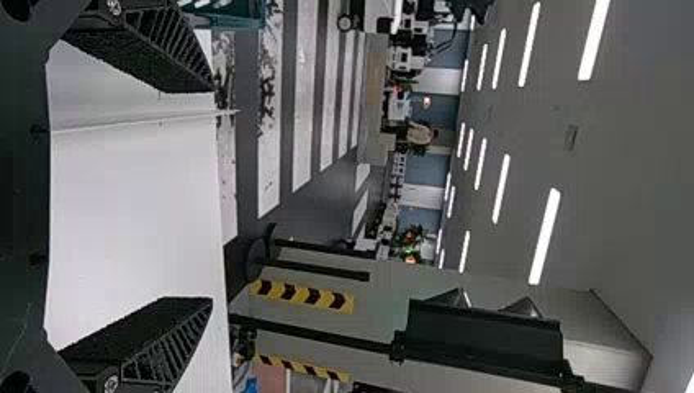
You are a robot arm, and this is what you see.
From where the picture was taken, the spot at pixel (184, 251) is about 60 cm away.
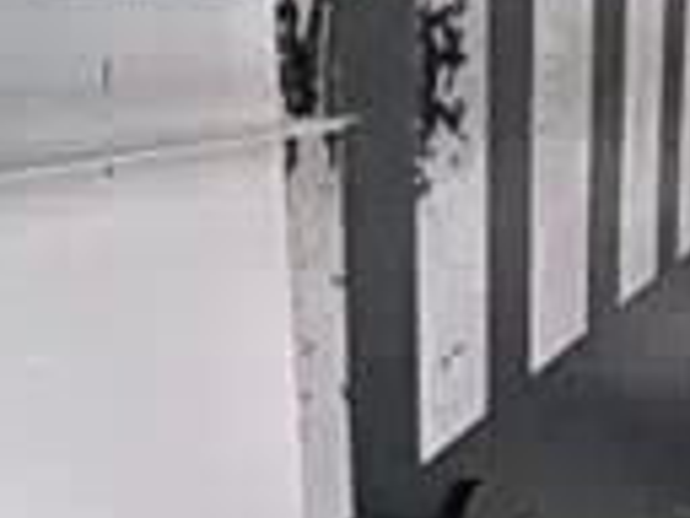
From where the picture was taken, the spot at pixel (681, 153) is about 493 cm away.
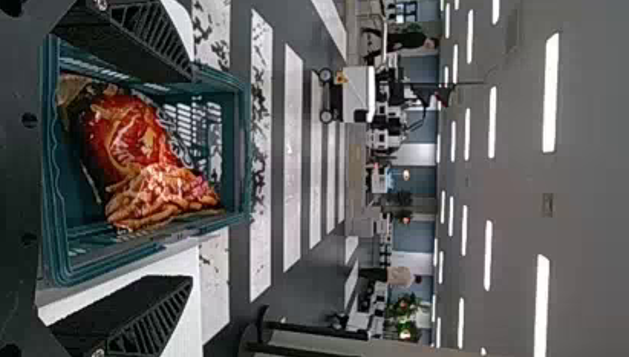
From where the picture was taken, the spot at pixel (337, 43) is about 560 cm away.
